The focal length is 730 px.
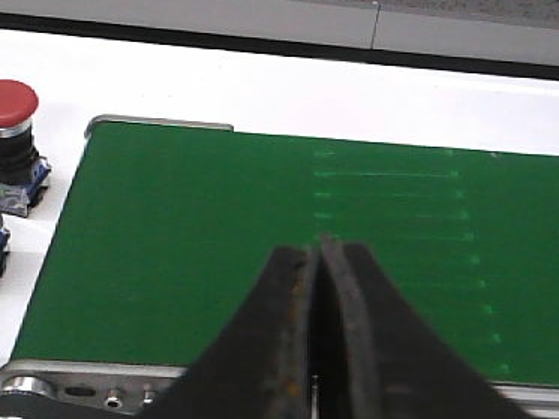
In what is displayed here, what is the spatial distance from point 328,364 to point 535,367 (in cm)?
24.2

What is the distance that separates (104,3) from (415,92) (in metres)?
0.255

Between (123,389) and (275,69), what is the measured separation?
0.328 m

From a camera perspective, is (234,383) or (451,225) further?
(451,225)

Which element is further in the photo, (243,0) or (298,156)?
(243,0)

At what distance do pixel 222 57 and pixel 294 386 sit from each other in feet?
1.721

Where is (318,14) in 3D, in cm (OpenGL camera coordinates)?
(3.1, 15.4, -56.7)

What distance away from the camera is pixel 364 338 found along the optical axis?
3.45 inches

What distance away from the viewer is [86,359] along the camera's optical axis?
1.004 feet

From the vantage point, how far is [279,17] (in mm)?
572

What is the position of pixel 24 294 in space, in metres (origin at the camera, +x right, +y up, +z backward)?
(-0.137, -0.044, -0.412)

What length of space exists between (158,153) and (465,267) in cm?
16.9

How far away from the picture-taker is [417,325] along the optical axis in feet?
0.300

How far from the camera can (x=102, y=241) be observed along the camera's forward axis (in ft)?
1.147

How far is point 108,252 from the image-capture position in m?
0.346

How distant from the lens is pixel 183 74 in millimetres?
561

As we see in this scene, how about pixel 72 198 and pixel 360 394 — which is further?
pixel 72 198

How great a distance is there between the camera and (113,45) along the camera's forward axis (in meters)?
0.579

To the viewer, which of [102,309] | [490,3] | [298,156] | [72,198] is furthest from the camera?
[490,3]

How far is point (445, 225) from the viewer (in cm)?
37.3

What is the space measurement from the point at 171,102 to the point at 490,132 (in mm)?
238

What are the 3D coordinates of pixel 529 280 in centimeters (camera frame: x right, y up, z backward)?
(11.9, -3.4, -35.2)

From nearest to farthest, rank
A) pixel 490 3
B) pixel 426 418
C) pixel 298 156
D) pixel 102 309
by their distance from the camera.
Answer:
pixel 426 418
pixel 102 309
pixel 298 156
pixel 490 3
